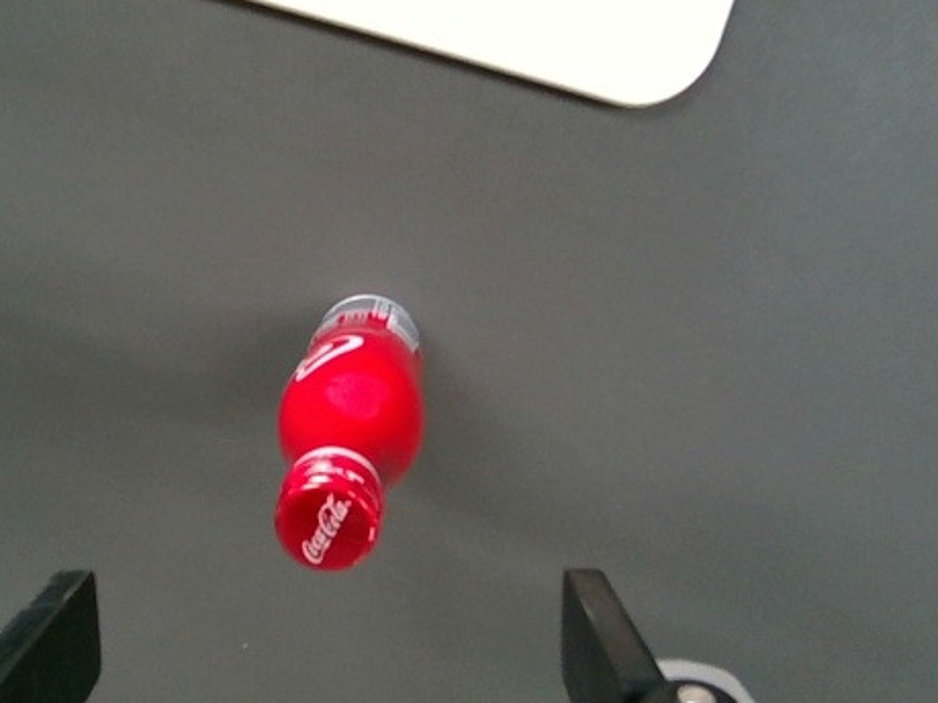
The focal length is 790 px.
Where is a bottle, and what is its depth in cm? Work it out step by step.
Location: (350, 405)
Edge pixels: (280, 429), (419, 435)
Size in pixels = sqrt((419 - 280)^2 + (435 - 429)^2) = 139 px
True size ≈ 4.9 cm
Depth = focal length * true size / size in pixels = 790 * 4.9 / 139 = 27.8 cm
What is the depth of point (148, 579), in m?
0.41
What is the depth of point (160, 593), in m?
0.41
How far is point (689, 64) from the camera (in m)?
0.35
